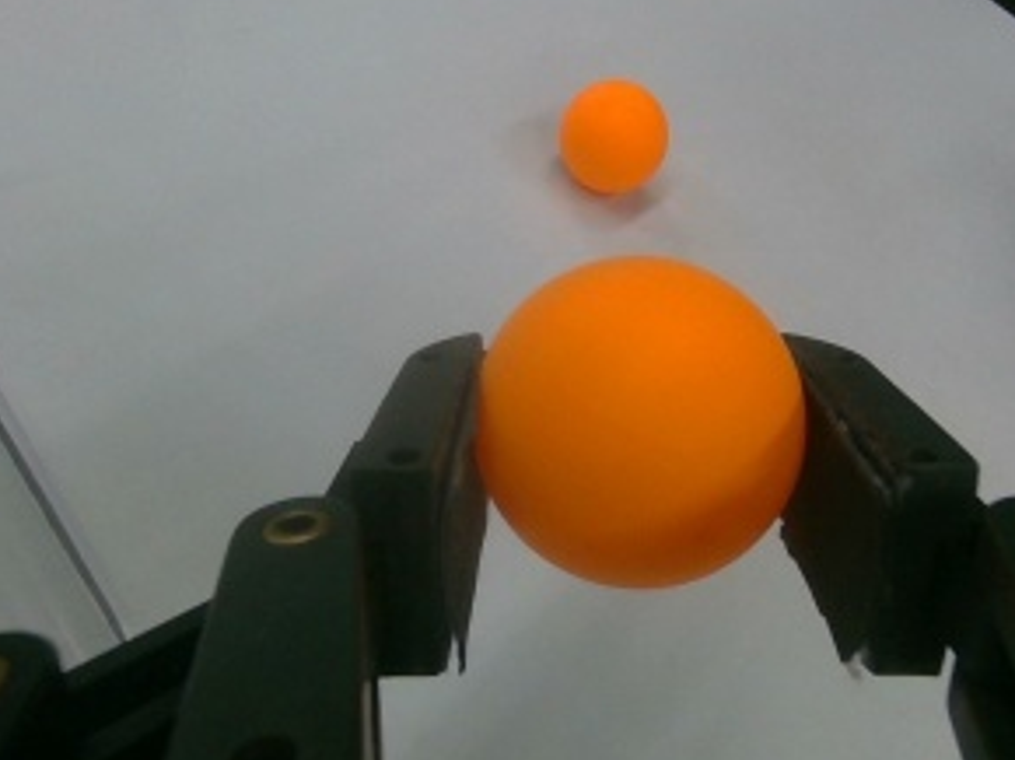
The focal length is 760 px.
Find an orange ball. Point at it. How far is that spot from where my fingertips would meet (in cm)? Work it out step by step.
Where the fingertips would meet: pixel (621, 400), depth ≈ 11.4 cm
Orange ball: pixel (614, 131), depth ≈ 26.3 cm
Ahead = object depth - fingertip depth = 26.3 - 11.4 = 14.9 cm
Right of the fingertips ≈ 1.0 cm
Down from the fingertips ≈ -8.3 cm
Total distance = √(ahead² + right² + down²) = √(14.9² + 1.0² + (-8.3)²) = 17.1 cm
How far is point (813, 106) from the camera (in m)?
0.363
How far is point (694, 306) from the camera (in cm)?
7.3
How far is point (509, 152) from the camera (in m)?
0.289
